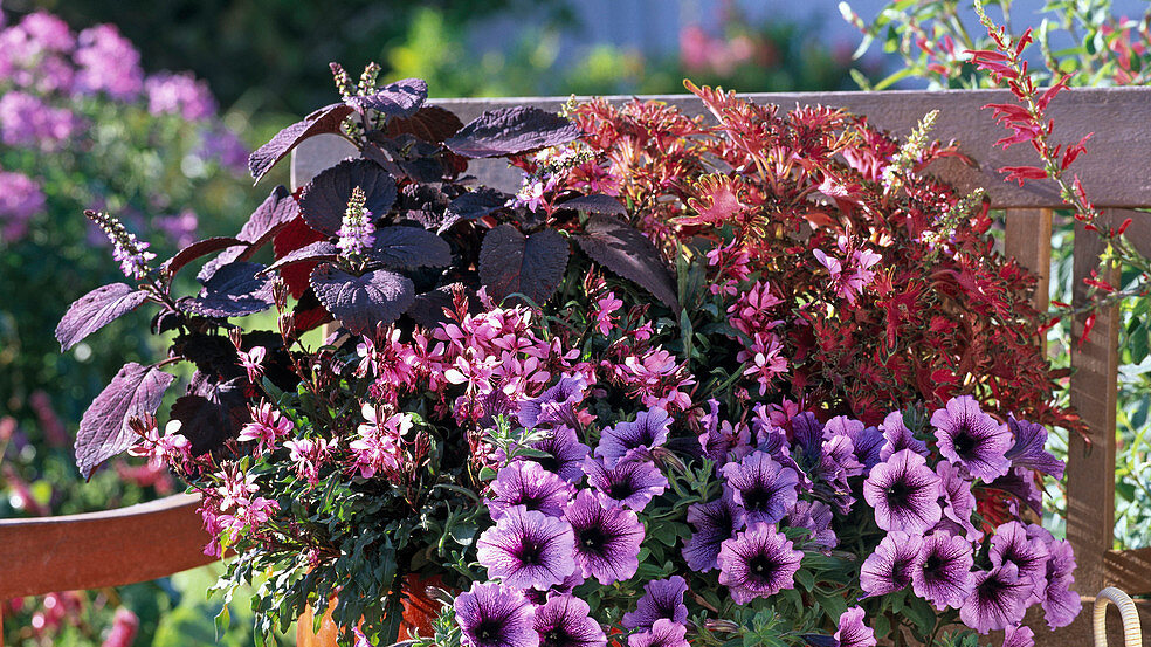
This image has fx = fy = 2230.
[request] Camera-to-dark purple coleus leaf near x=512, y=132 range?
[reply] About 5.3ft.
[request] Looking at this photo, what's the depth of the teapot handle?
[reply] About 5.1ft.
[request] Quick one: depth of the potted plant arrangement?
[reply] About 4.9ft.
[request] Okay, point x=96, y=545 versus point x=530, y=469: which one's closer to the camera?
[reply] Point x=530, y=469.
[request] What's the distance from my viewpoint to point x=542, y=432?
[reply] About 4.8ft.
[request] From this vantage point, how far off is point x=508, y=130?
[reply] About 5.3ft.
